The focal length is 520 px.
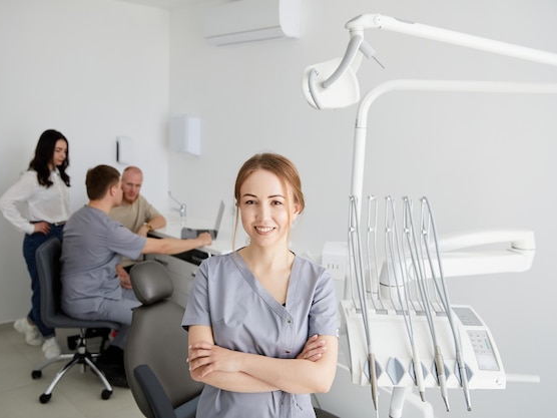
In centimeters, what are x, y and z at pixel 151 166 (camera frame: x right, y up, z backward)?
(-112, 37, -455)

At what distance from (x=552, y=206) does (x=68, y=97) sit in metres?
3.38

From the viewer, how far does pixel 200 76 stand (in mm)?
4184

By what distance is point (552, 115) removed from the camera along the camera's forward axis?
2.23 meters

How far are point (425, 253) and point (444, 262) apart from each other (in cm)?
6

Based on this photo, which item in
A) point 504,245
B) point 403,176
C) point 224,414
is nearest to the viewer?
point 224,414

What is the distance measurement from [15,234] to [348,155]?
254cm

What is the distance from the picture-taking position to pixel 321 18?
3.19m

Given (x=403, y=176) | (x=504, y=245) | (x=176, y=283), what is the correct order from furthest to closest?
1. (x=176, y=283)
2. (x=403, y=176)
3. (x=504, y=245)

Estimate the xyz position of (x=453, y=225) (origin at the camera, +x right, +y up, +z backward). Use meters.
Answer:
(0.86, -0.08, -2.57)

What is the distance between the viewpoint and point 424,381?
1308mm

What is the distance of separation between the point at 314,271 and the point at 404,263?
0.27 metres

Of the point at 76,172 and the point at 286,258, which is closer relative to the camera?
the point at 286,258

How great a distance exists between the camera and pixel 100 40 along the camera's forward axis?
13.4 ft

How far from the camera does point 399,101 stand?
2.77 m

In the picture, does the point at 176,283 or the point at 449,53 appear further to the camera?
the point at 176,283

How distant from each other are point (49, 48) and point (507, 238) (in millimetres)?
3497

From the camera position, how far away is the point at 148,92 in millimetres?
4428

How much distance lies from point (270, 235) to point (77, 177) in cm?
320

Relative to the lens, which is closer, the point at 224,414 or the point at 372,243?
the point at 224,414

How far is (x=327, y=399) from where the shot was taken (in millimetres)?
2176

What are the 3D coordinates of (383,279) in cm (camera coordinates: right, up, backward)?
(31, -21, -154)

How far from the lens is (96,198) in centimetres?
295
